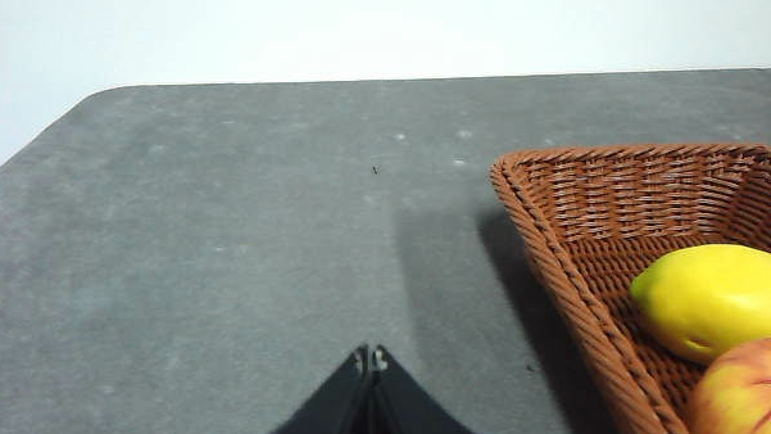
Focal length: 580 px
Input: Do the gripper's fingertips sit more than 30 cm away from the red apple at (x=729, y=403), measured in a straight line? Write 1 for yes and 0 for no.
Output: 0
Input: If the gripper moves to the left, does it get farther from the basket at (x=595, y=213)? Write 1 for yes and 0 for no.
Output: 1
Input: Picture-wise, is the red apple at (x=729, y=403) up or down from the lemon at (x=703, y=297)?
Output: Down.
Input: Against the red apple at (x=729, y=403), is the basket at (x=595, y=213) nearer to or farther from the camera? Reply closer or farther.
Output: Farther.
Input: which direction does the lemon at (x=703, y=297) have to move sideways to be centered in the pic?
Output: Left.
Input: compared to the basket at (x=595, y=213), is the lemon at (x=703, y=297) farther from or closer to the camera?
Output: Closer.
